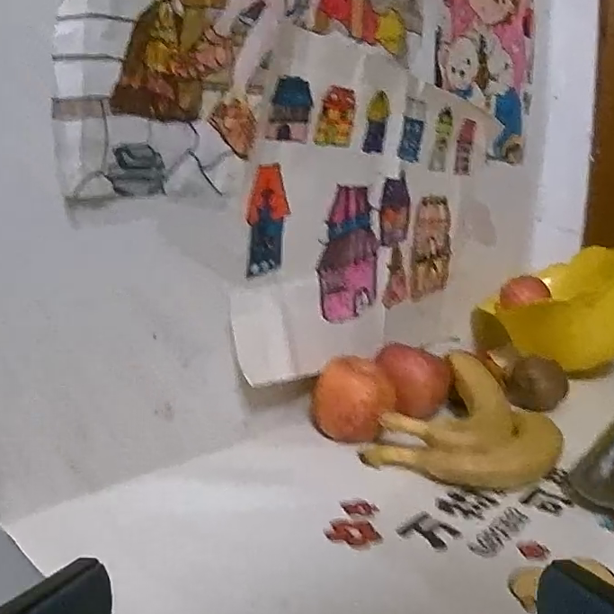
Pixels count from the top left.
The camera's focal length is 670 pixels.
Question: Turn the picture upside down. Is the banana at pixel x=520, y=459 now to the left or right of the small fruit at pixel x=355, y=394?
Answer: left

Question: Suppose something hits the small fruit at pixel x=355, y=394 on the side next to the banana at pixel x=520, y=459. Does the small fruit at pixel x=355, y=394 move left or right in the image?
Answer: left

